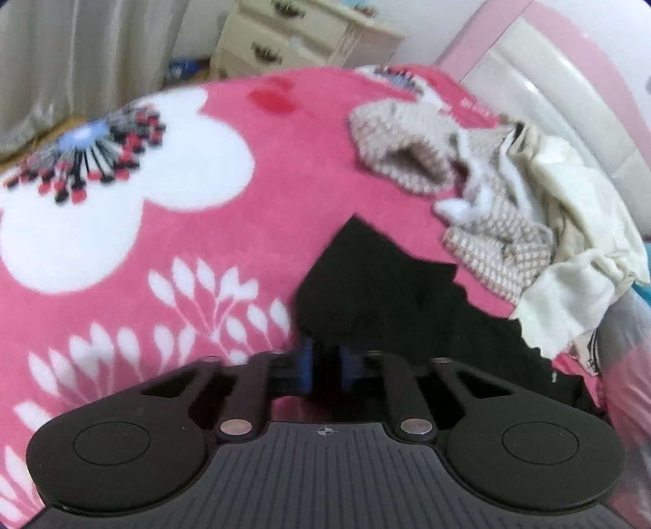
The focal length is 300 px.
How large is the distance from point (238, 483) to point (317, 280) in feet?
0.456

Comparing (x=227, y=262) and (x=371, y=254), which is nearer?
(x=227, y=262)

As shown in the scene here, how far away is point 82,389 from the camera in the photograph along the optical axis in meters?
0.097

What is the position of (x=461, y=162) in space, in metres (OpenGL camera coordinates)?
(0.186, 0.145, -0.373)

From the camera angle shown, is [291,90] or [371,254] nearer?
[371,254]

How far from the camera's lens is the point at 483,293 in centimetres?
28.6

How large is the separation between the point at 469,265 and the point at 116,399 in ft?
0.997

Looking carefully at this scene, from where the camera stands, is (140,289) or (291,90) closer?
(140,289)

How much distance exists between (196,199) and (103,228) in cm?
6.3

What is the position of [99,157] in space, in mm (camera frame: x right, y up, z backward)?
(-153, 74, -154)

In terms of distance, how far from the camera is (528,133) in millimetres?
354

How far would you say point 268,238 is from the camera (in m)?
0.191

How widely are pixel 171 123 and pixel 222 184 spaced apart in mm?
76

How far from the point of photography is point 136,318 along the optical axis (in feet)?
0.419

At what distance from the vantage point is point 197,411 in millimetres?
69

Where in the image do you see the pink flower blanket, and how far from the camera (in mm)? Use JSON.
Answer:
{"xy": [163, 253], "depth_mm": 151}

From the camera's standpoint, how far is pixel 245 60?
89.4cm

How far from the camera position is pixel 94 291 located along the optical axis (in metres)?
0.121

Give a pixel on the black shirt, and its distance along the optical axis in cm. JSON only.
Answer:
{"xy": [391, 294], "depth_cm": 19.1}
